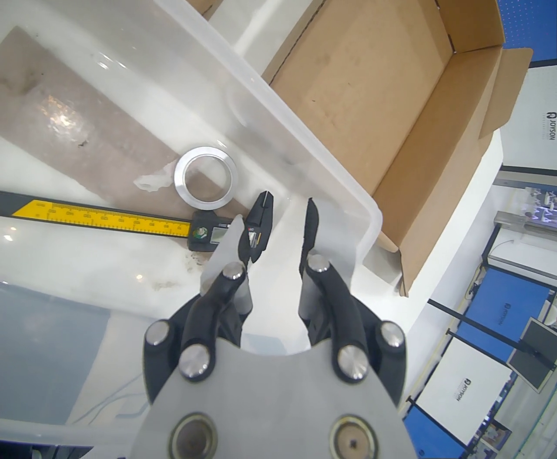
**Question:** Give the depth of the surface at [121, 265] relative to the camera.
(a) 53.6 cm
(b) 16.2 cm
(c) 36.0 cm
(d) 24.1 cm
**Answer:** b

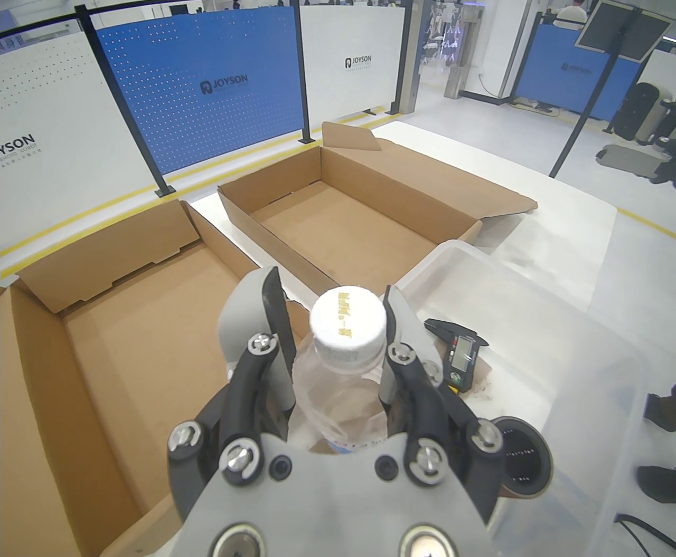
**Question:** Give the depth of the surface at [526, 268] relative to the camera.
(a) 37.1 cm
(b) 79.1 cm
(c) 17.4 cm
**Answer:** a

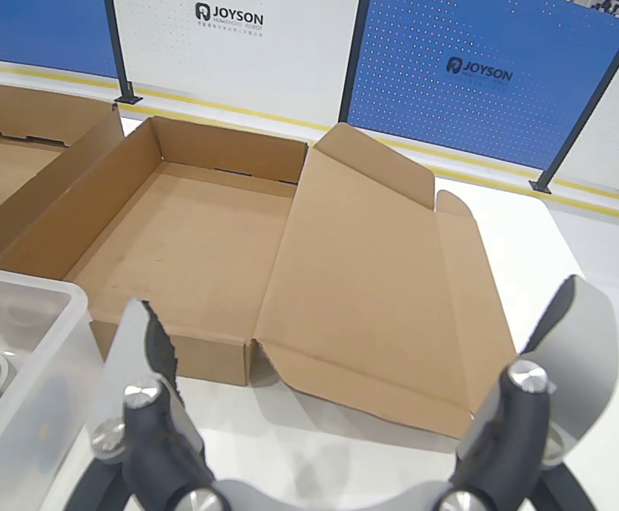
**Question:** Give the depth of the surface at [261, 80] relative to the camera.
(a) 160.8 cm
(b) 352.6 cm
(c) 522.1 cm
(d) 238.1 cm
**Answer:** d

